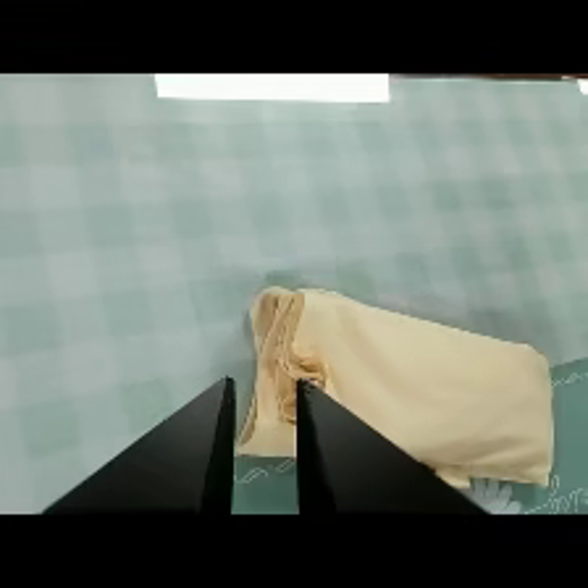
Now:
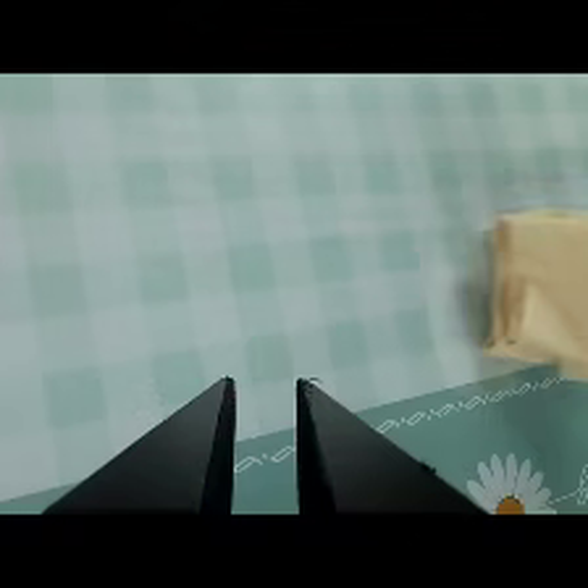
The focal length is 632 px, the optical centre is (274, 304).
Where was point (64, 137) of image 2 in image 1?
[27, 188]
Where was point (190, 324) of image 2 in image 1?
[152, 355]
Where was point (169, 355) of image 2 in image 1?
[133, 386]
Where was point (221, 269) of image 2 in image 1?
[181, 302]
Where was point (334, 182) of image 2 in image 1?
[287, 218]
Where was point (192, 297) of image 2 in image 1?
[154, 331]
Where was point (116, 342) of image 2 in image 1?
[81, 375]
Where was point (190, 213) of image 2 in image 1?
[149, 252]
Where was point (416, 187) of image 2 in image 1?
[365, 219]
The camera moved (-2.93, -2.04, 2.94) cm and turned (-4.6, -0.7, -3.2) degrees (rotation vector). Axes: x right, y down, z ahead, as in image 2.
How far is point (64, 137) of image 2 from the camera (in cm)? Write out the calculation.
Same point in image 1: (27, 188)
Lens distortion: small
With the camera's turn undone = (27, 188) rotated by (4.6, 0.7, 3.2) degrees = (40, 122)
Parallax in x = 40 - 64 = -24 px
Pixels from centre = 40 - 274 = -234 px
Depth = (focal length · move right - pixels from centre · move ahead) / parallax = (632 · (-2.93) - (-234) · 2.94) / (-24) = (-1851.76 - (-687.96)) / (-24) = -1163.8 / (-24) = 48.5 cm
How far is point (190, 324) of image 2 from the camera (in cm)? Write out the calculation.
Same point in image 1: (152, 355)
Lens distortion: small
With the camera's turn undone = (152, 355) rotated by (4.6, 0.7, 3.2) degrees = (159, 297)
Parallax in x = 159 - 190 = -31 px
Pixels from centre = 159 - 274 = -115 px
Depth = (focal length · move right - pixels from centre · move ahead) / parallax = (632 · (-2.93) - (-115) · 2.94) / (-31) = (-1851.76 - (-338.1)) / (-31) = -1513.66 / (-31) = 48.8 cm
